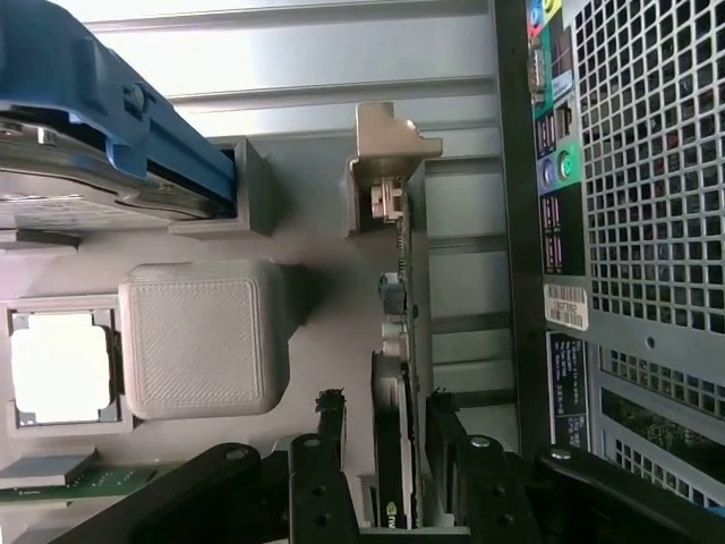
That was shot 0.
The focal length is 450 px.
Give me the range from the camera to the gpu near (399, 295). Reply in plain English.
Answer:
About 15.2 cm from the camera.
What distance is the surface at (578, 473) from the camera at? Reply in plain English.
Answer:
It's about 9.2 cm away.
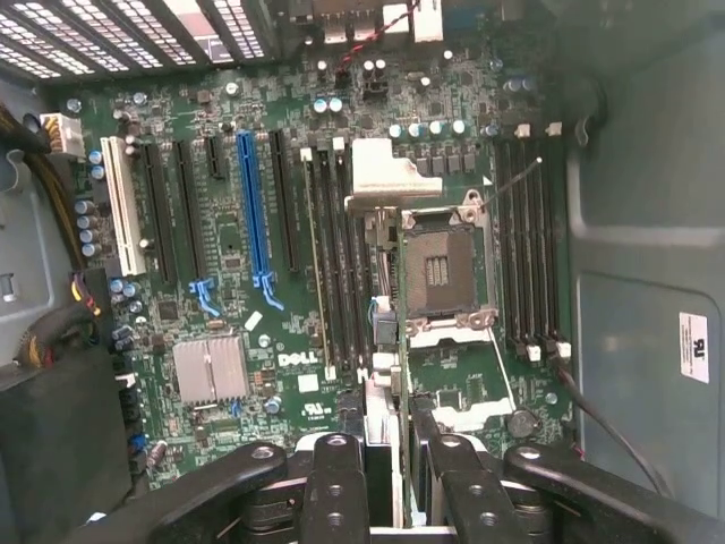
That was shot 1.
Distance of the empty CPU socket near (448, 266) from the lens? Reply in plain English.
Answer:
Close to 29.9 cm.
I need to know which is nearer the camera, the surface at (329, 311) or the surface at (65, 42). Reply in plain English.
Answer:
The closer one is the surface at (65, 42).
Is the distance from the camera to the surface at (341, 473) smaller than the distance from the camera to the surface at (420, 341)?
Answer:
yes
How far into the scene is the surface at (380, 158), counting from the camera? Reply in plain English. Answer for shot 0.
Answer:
It's 10.1 cm away.
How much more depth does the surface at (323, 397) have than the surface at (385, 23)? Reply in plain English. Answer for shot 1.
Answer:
The surface at (323, 397) is 5.2 cm farther back.
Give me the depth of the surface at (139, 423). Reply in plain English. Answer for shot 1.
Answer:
The depth is 30.3 cm.
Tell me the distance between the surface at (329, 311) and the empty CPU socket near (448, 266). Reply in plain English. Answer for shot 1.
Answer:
Estimated: 8.5 cm.
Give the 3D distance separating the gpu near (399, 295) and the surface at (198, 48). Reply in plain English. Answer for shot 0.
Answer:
About 16.8 cm.
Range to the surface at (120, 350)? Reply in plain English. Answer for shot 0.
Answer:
Its depth is about 21.3 cm.
